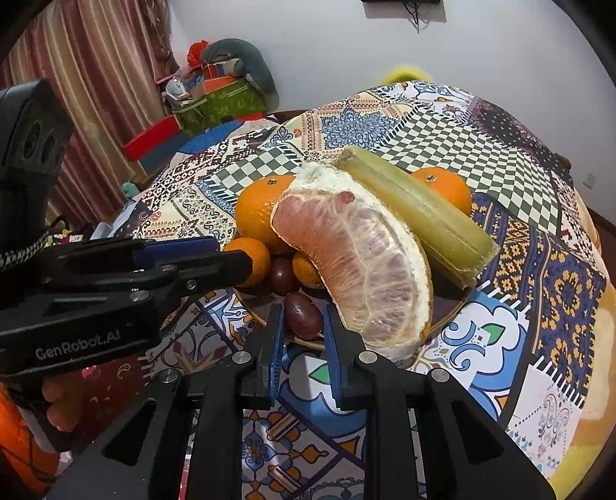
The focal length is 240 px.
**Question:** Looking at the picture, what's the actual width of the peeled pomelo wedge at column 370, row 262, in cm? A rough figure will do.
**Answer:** ~5 cm

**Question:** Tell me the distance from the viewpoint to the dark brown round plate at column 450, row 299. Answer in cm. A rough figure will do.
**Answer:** ~12 cm

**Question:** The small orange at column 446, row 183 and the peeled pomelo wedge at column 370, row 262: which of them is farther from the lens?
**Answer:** The small orange

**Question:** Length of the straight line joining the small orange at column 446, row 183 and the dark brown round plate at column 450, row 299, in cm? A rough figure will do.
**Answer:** ~8 cm

